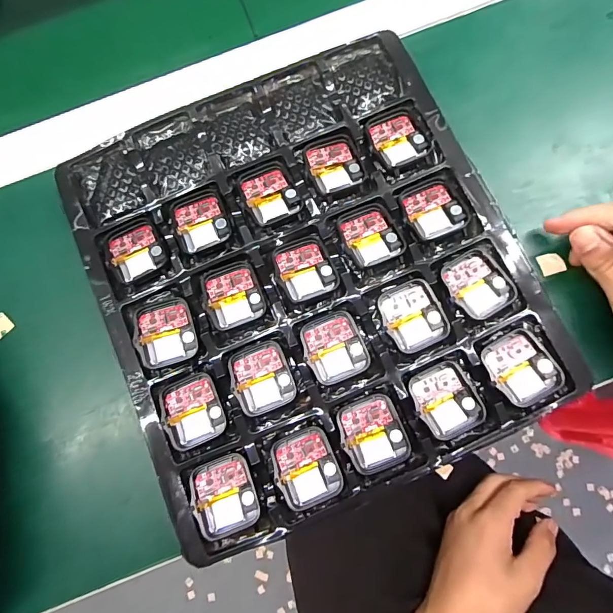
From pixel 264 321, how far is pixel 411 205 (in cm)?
12.7

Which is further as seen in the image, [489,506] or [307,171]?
[489,506]

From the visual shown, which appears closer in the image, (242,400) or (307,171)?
(242,400)

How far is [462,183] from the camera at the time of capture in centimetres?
26.9

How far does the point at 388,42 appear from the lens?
287 millimetres

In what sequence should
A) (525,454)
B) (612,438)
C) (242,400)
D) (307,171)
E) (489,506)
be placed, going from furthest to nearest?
(525,454) → (612,438) → (489,506) → (307,171) → (242,400)

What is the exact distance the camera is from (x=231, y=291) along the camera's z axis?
0.268 m

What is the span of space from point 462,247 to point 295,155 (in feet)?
0.428

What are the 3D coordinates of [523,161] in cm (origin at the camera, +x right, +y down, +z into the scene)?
(16.2, -10.8, 29.9)

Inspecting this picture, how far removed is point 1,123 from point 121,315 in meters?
0.661

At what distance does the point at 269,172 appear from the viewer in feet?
0.919

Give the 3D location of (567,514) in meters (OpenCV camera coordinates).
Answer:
(0.587, 0.467, 0.902)

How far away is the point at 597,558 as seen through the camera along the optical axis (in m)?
0.887

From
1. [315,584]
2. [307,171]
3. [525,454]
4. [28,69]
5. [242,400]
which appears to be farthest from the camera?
[525,454]

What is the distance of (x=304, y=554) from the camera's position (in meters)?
0.385

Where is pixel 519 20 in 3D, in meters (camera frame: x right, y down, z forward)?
(0.171, -0.229, 0.321)

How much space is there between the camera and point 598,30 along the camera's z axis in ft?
1.041

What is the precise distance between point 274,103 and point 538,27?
0.222 meters

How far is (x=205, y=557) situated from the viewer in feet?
0.772

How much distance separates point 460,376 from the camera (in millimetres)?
252

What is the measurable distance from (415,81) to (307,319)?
0.184m

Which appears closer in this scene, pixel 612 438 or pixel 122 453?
pixel 122 453

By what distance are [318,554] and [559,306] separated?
307mm
